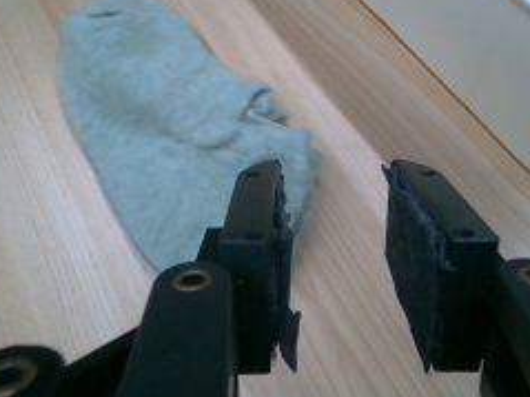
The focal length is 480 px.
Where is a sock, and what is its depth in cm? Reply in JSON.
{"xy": [169, 134], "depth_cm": 20.5}
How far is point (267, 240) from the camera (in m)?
0.074
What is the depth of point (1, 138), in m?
0.228
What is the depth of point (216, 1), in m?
0.247
